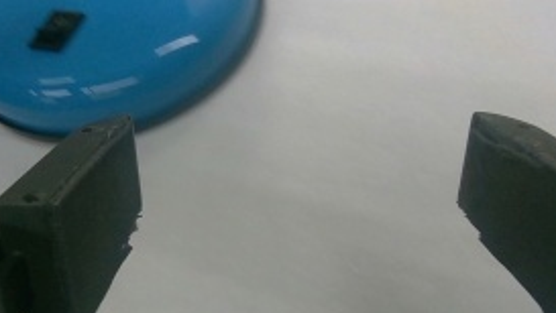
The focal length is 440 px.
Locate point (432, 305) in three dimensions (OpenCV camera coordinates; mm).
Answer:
(46, 45, 135)

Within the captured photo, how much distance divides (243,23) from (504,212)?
0.426 ft

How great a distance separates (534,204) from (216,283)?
97 mm

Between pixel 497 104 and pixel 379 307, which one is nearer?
pixel 379 307

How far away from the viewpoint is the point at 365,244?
0.479 feet

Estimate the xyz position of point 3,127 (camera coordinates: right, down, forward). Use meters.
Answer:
(-0.117, -0.013, 0.185)

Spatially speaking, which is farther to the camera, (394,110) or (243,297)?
(394,110)

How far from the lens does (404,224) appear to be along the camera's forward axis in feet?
0.486

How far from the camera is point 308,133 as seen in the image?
16.9cm

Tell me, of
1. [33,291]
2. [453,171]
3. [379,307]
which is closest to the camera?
[33,291]

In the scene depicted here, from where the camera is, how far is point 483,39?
185 mm

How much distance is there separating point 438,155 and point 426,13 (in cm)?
7.3

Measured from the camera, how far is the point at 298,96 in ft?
0.586

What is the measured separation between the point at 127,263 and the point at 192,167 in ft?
0.134

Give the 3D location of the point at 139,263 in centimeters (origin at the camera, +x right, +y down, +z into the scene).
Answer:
(-4.7, 3.6, 14.9)

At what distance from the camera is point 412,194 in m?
0.153

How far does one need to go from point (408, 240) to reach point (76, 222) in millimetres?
107

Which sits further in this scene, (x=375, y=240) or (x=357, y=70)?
(x=357, y=70)

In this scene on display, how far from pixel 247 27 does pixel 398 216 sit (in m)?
0.098

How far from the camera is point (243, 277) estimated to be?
144 millimetres

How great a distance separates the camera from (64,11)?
17.9cm

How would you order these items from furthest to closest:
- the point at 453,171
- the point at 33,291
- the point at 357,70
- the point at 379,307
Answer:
the point at 357,70
the point at 453,171
the point at 379,307
the point at 33,291

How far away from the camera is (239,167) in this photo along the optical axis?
6.48 inches
